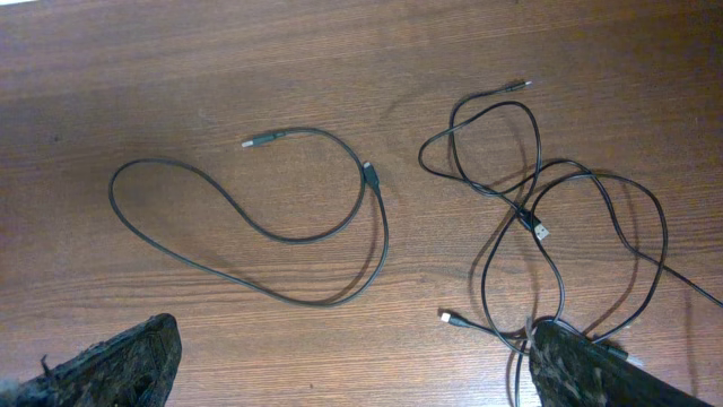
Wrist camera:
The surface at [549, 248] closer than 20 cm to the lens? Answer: No
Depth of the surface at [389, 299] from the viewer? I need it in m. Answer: I'd estimate 0.378 m.
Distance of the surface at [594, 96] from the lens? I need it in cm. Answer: The surface at [594, 96] sits about 41.3 cm away.
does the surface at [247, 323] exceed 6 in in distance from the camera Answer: Yes
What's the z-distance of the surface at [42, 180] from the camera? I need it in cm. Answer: Close to 43.7 cm.
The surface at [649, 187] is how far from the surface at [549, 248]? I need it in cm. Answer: Close to 12.8 cm.
